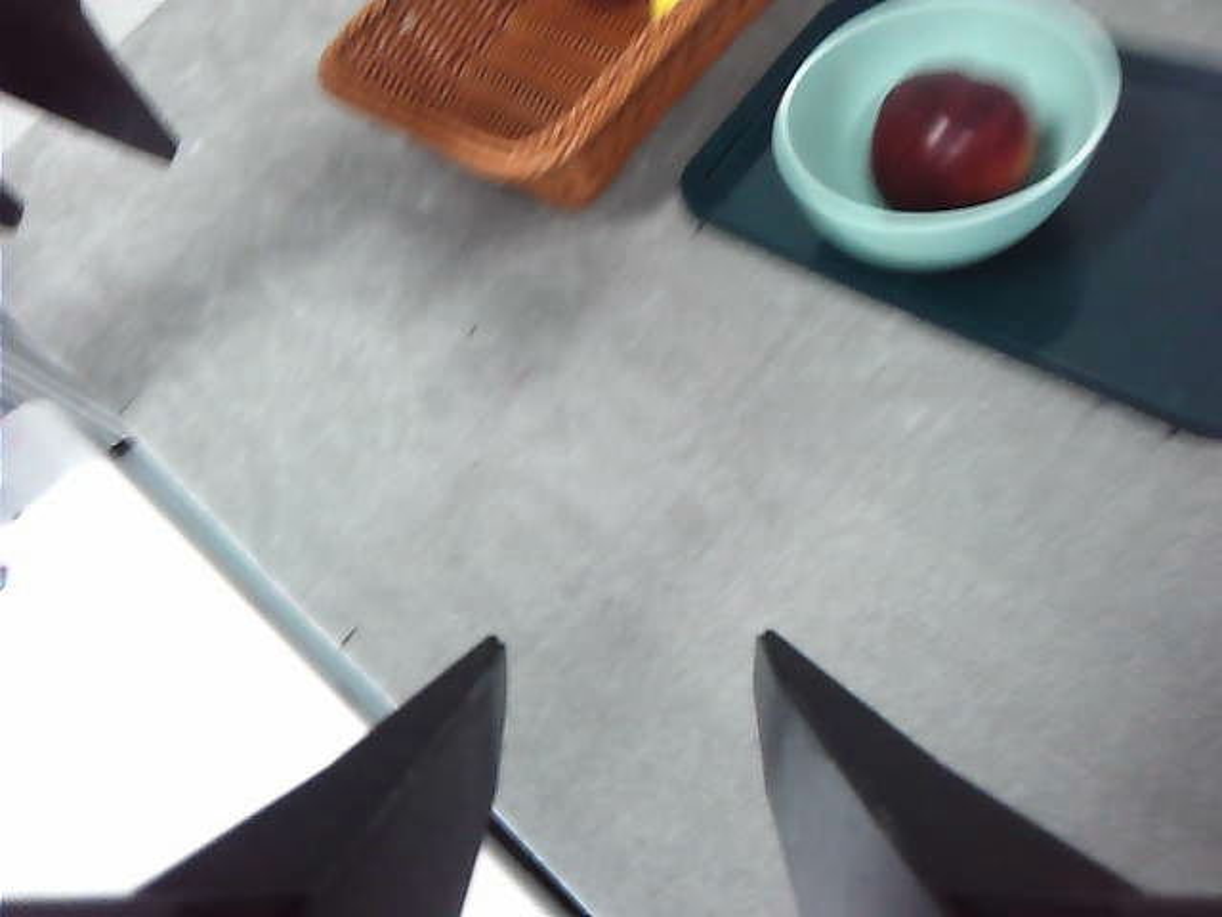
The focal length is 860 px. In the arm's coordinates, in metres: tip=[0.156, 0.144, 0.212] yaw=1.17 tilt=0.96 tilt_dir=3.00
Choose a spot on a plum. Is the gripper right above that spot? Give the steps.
Plum: pixel (949, 140)
Where the gripper would land: (833, 840)
Offset right in the picture ≈ 0.079 m
Offset up in the picture ≈ 0.228 m
Picture right, in the arm's axes = (cos(yaw), sin(yaw)) = (cos(1.17), sin(1.17)) = (0.390, 0.921)
Picture up, in the arm's axes = (-sin(yaw), cos(yaw)) = (-0.921, 0.390)
Move = offset right · picture right + offset up · picture up = 0.079 · (0.390, 0.921) + 0.228 · (-0.921, 0.390) = (-0.179, 0.162) m
Target = tip + move = (0.156, 0.144) + (-0.179, 0.162) = (-0.023, 0.306) m
Distance to move = √((-0.179)² + 0.162²) = 0.241 m
Lined up (within 0.02 m)? 0.241 ≥ 0.02, so no
